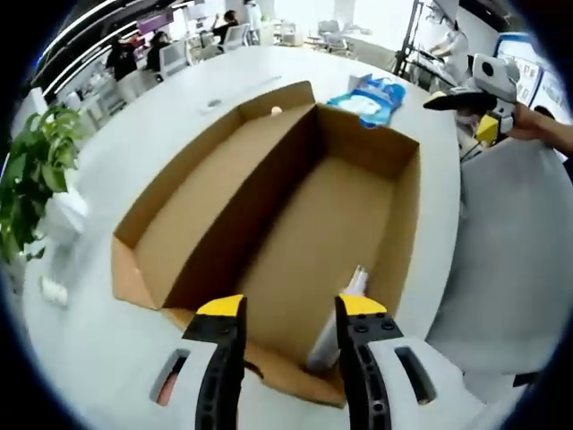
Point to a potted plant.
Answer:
[30, 175]

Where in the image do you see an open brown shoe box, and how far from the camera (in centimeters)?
(359, 193), 25.8 centimeters

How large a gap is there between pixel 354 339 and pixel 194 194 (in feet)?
0.673

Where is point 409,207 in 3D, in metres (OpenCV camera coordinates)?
(0.121, -0.007, 0.171)

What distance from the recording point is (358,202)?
0.251 m

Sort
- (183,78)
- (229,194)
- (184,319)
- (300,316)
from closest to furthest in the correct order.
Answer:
(184,319) → (229,194) → (300,316) → (183,78)

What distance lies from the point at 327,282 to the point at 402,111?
19.18 inches

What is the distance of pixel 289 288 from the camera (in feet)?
0.647

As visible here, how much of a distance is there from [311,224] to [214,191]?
0.121m

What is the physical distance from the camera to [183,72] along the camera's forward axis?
0.614 metres

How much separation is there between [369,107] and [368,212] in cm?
23.5

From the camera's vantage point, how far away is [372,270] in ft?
0.676

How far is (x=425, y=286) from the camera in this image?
19.6 cm

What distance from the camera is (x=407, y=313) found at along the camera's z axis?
181 millimetres

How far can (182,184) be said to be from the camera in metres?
0.240

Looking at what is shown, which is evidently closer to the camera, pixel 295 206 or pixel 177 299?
pixel 177 299

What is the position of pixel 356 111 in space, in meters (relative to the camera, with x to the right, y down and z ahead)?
(0.121, -0.194, 0.308)

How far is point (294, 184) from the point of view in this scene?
26.1 centimetres

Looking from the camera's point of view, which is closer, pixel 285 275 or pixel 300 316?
pixel 300 316
